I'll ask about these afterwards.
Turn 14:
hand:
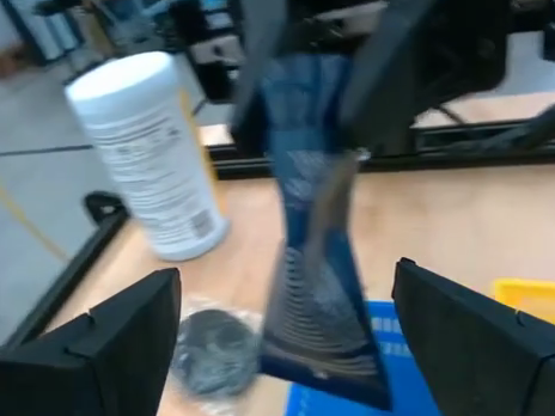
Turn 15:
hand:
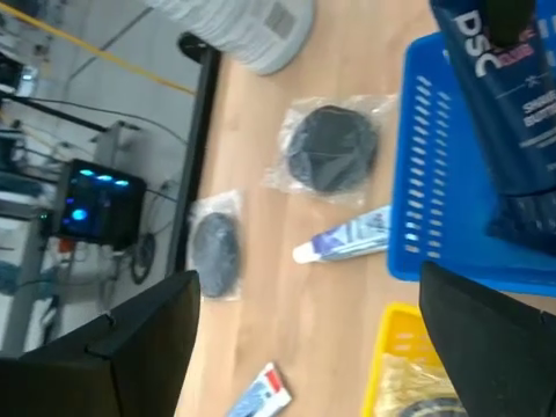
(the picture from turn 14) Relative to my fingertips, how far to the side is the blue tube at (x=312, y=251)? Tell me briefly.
About 0.6 cm right, I think.

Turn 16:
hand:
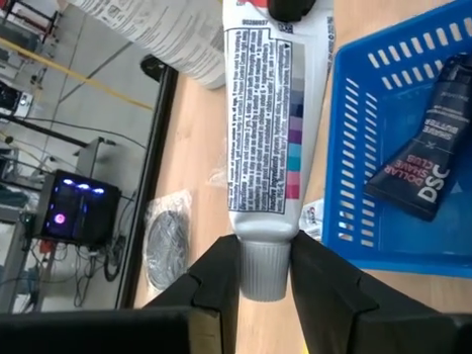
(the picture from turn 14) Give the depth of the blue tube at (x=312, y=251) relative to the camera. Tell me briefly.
Somewhere near 10.1 cm.

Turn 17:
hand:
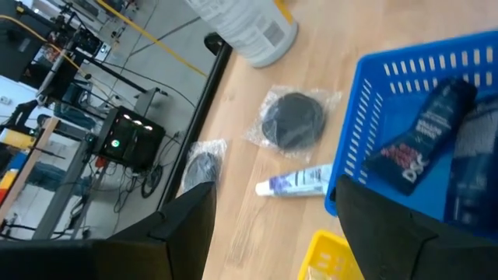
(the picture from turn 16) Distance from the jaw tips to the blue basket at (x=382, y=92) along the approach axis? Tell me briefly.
Estimated 16.3 cm.

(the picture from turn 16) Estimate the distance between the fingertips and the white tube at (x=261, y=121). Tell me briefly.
Roughly 4.0 cm.

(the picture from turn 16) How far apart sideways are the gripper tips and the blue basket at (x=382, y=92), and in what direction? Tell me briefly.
About 10.4 cm right, I think.

